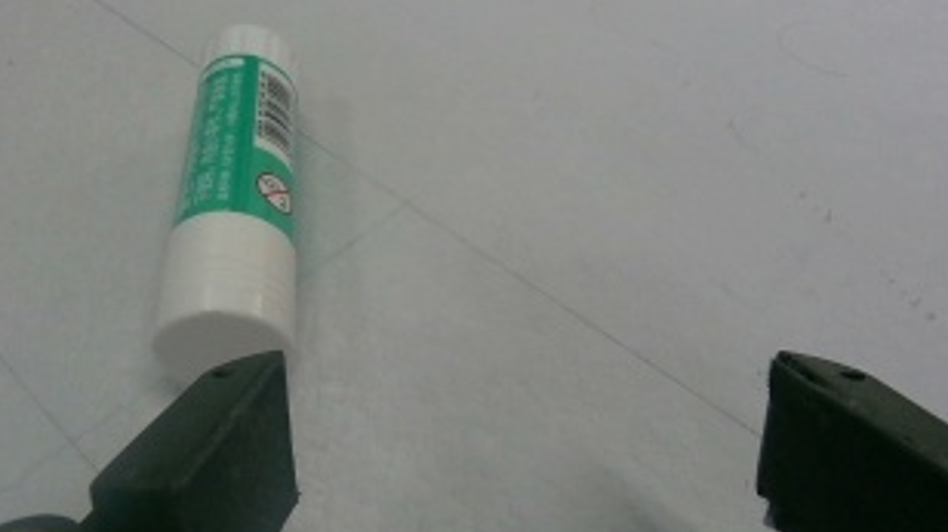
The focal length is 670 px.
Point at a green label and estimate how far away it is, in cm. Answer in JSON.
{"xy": [238, 179], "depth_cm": 13.6}
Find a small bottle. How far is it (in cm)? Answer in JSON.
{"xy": [226, 318], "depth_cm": 11.8}
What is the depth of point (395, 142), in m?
0.18
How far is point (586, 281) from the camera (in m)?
0.16
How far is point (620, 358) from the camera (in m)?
0.14
